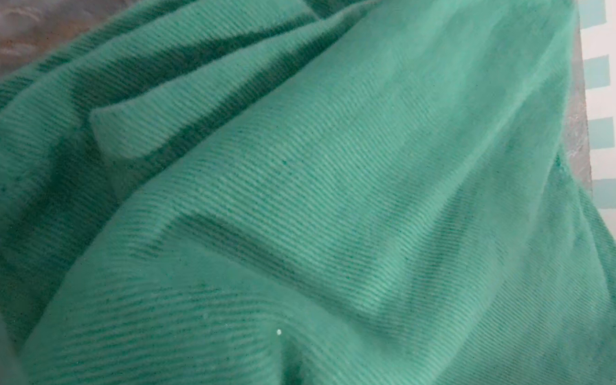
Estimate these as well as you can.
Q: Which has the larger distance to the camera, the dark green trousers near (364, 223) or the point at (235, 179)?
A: The dark green trousers near (364, 223).
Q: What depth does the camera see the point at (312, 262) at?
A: ~11.4 centimeters.
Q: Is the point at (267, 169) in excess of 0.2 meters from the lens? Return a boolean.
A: False
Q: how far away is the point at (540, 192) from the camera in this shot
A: ~21.0 centimeters.
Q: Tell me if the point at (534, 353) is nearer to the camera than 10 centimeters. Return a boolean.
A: False
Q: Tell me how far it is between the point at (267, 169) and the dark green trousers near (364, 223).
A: ~3.5 centimeters.
